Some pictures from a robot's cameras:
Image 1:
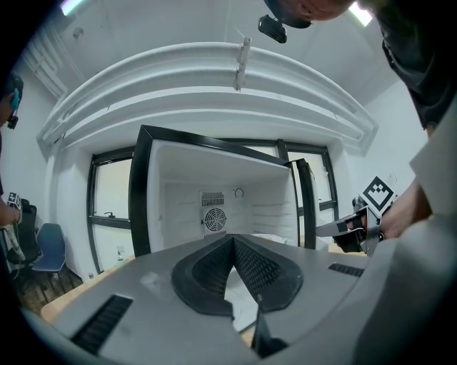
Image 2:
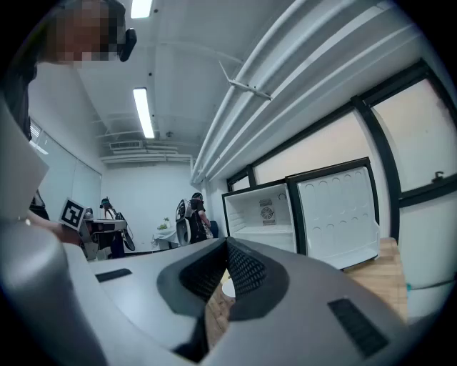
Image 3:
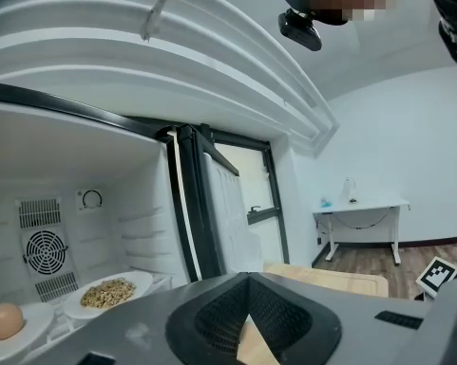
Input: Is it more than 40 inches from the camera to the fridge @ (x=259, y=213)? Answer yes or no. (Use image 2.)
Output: No
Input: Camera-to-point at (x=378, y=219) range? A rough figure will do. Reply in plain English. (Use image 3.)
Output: It's roughly 54 inches from the lens.
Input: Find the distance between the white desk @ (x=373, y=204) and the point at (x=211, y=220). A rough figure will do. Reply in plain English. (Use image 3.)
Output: roughly 90 inches
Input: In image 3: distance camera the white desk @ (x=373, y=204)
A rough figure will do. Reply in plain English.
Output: 54 inches.
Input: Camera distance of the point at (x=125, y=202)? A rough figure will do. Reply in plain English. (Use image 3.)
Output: Roughly 11 inches from the viewpoint.
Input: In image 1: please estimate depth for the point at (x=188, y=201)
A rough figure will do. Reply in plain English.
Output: Maybe 13 inches.
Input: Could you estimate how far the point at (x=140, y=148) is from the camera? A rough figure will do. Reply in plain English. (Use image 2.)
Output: I'd estimate 91 inches.
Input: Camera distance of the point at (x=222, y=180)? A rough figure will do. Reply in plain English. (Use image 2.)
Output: Roughly 105 inches from the viewpoint.
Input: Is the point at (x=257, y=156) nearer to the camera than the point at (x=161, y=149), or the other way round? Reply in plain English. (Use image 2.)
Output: The point at (x=257, y=156) is closer.
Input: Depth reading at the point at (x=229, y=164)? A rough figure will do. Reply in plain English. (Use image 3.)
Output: Around 19 inches.
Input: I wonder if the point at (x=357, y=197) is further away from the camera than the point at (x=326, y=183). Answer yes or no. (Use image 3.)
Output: No
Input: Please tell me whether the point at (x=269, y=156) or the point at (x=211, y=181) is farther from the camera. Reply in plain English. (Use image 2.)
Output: It's the point at (x=211, y=181).
